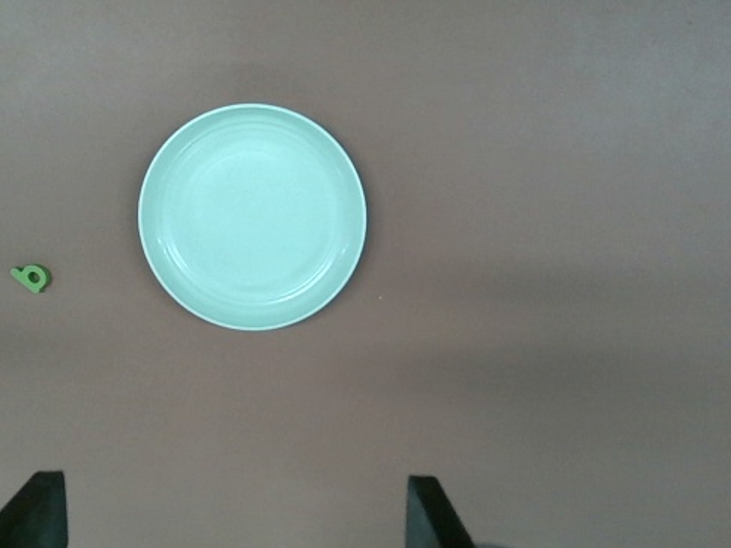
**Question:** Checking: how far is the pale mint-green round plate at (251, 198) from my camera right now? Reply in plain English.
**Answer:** The distance from the camera to the pale mint-green round plate at (251, 198) is 52.0cm.

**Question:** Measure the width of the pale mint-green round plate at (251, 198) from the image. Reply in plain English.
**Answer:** Width-wise, the pale mint-green round plate at (251, 198) comes in at 19.7cm.

